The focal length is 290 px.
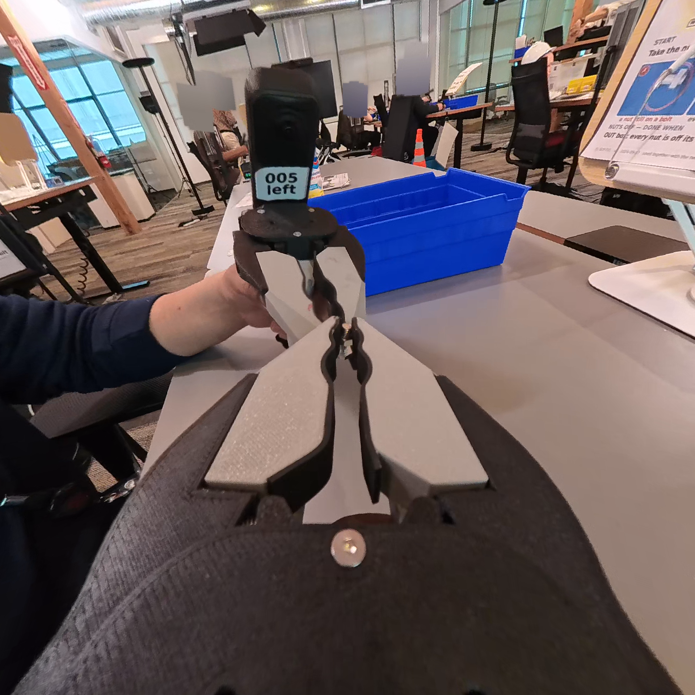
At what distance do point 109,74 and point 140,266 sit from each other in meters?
4.44

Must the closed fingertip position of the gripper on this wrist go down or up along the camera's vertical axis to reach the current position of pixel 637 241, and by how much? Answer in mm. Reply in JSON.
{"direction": "up", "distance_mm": 139}

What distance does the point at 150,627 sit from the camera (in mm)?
41

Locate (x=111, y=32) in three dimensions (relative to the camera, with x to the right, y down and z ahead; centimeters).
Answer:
(-383.2, -512.0, 473.8)

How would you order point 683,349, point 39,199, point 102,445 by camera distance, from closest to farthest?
point 683,349 < point 102,445 < point 39,199

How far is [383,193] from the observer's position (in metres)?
0.52

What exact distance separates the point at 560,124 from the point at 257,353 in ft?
10.36

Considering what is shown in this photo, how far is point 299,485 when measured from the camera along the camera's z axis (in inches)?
2.71

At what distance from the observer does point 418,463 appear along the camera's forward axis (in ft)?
0.22

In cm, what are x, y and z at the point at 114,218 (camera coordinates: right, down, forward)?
(-367.2, -202.9, 459.7)

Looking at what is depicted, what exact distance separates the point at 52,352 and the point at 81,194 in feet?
8.62

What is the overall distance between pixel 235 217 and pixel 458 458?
3.513 feet

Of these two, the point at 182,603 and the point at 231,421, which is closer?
the point at 182,603

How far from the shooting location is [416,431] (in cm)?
7.6

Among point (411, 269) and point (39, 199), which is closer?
point (411, 269)

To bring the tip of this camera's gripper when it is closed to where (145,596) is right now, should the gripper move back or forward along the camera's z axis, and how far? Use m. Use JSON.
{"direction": "back", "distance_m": 0.109}

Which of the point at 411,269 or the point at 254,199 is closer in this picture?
the point at 254,199

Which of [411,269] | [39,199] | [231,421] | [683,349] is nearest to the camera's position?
[231,421]

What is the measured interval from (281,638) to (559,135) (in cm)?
316.6

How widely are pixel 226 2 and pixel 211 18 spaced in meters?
0.10

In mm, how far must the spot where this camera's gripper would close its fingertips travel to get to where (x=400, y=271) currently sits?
275

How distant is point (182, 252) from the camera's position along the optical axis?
3.35m

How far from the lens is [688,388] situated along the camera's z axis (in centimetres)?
23.0

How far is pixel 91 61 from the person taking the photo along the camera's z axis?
4763 millimetres

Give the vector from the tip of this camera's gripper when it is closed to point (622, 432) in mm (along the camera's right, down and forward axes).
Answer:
(200, 76, 59)

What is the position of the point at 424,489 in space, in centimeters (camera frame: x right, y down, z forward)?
(1.7, 3.1, 6.3)

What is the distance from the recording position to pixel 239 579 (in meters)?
0.05
